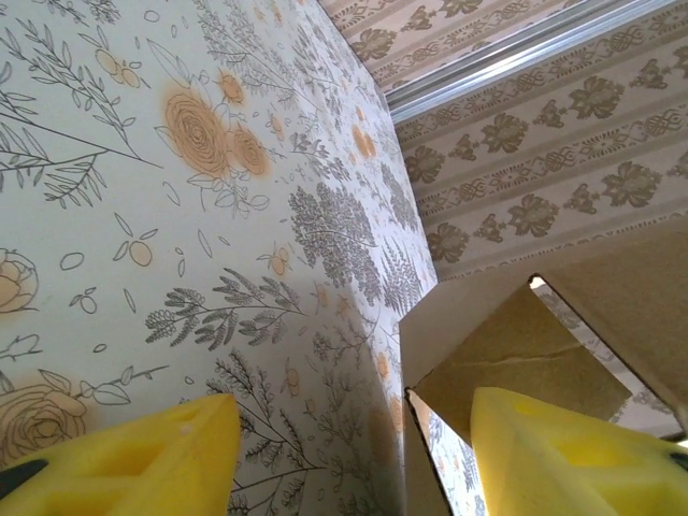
Depth estimate for the spot at pixel (599, 184), please. Use centimeters. Reply in plain English.
The depth is 60.2 cm.

Need the farther of the spot at pixel (178, 324) and the spot at pixel (575, 463) from the camera. Reply in plain English.
the spot at pixel (178, 324)

In this picture, how far from the camera is the spot at pixel (360, 464), in centimeters? Reply in plain English.
Around 24.8 cm.

Can you tell if the spot at pixel (23, 478) is more than 9 cm away from the camera? Write 1 for yes and 0 for no.
0

